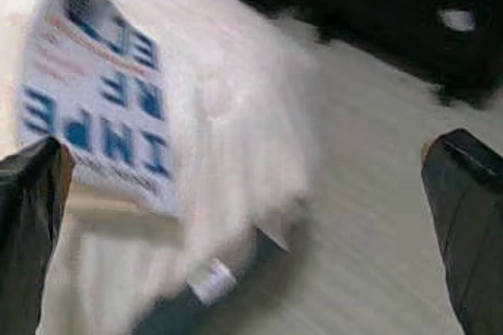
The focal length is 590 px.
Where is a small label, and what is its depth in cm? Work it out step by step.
Position in the image: (214, 280)
Endpoints: (196, 294), (229, 269)
Size in pixels = √((229 - 196)² + (294 - 269)²) = 41 px
Physical size ≈ 3.7 cm
Depth = focal length · physical size / size in pixels = 590 · 3.7 / 41 = 53.2 cm
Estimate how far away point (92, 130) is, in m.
0.432
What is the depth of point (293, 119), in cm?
57.8
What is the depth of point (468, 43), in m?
1.041
